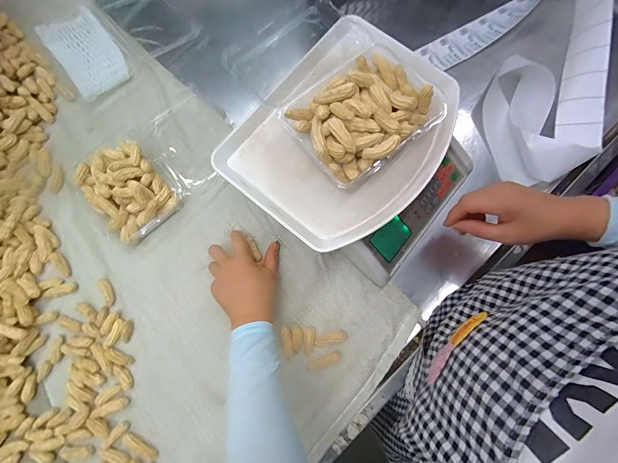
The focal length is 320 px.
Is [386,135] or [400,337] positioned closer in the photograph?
[386,135]

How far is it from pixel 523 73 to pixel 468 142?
0.421ft

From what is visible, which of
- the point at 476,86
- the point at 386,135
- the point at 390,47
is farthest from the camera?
the point at 476,86

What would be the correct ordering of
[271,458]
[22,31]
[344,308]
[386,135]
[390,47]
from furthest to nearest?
1. [22,31]
2. [344,308]
3. [390,47]
4. [386,135]
5. [271,458]

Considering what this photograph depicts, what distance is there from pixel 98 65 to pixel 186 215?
0.318 m

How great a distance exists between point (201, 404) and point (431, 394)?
34.8 cm

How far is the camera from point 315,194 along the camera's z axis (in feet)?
1.338

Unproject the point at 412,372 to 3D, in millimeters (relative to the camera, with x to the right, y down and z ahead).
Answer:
(134, 183, 417)

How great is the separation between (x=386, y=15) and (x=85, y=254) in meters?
0.665

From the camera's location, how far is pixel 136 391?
47.2 centimetres

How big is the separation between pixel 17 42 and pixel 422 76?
0.715m

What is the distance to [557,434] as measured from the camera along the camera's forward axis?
0.567ft

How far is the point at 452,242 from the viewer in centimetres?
51.1

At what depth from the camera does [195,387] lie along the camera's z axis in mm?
473

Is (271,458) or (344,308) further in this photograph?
(344,308)

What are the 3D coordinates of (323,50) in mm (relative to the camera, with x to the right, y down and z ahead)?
(20, -248, 441)

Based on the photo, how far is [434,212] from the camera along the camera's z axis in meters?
0.483

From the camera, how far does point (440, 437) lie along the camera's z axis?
231mm

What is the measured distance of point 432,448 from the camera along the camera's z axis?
23.2cm

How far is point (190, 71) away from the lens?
1.884 ft

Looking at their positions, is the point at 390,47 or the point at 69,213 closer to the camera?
the point at 390,47

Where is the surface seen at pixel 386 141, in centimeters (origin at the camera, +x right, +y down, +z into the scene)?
(8.9, -10.2, 36.6)

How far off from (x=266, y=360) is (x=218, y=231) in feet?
0.740
